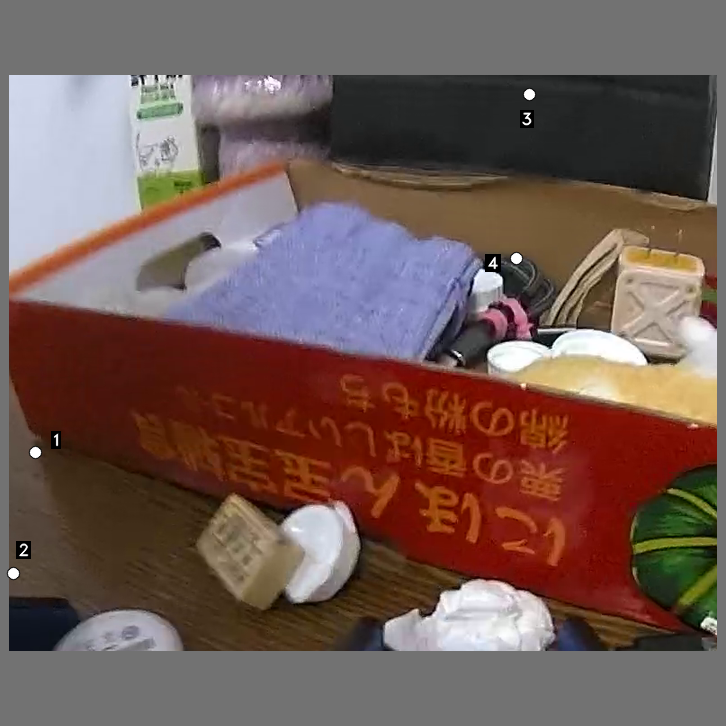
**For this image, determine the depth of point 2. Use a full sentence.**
Relative to the camera, point 2 sits at a depth of 201 mm.

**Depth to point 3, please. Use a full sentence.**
In camera coordinates, point 3 has a depth of 376 mm.

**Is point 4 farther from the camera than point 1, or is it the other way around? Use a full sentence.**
Of point 4 and point 1, the one farther from the camera is point 4.

